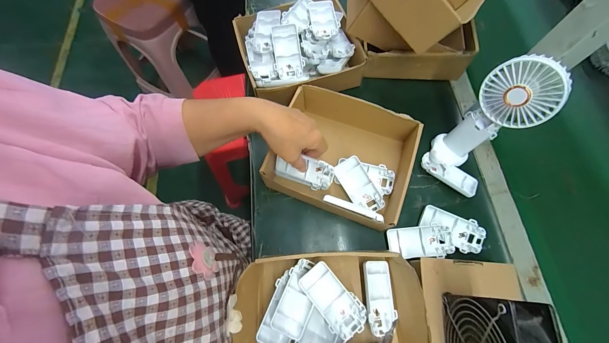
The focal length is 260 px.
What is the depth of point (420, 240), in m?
0.388
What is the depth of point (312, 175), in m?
0.408
